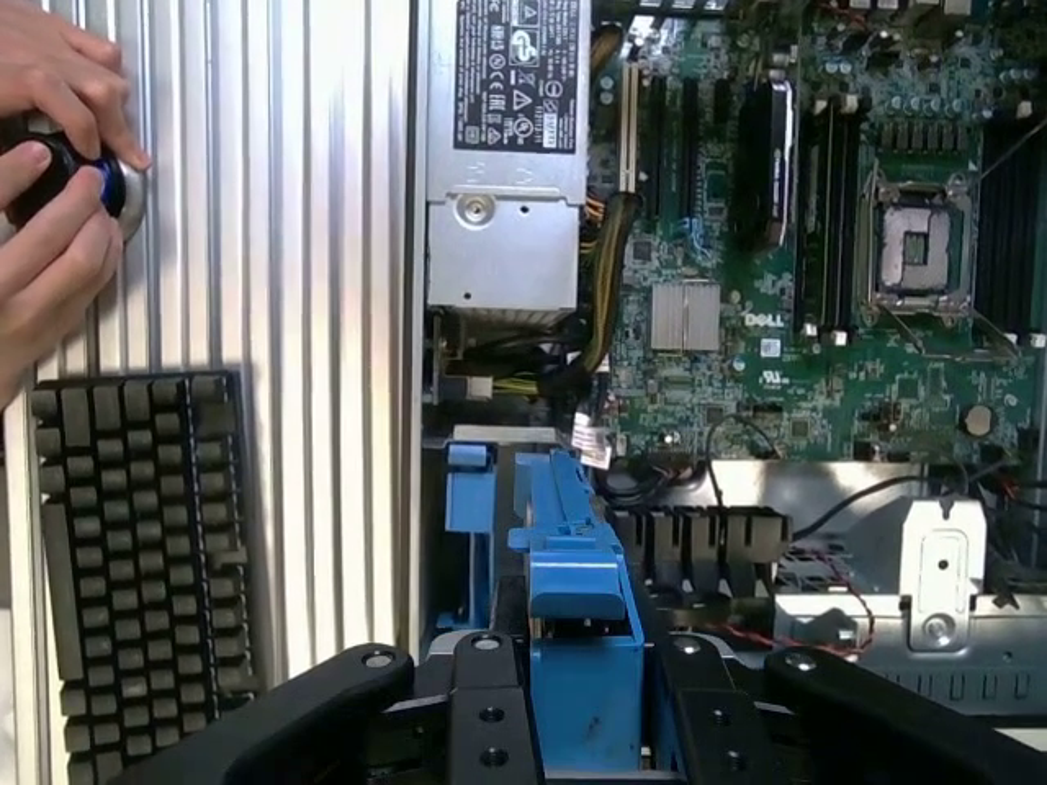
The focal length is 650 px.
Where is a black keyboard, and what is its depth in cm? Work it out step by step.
Pixel: (143, 473)
Edge pixels: (50, 584), (245, 567)
Size in pixels = √((245 − 50)² + (584 − 567)²) = 196 px
Actual size ≈ 12.1 cm
Depth = focal length × actual size ÷ size in pixels = 650 × 12.1 ÷ 196 = 40.1 cm
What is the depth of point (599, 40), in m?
0.345
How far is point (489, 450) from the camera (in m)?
0.289
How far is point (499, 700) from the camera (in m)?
0.088
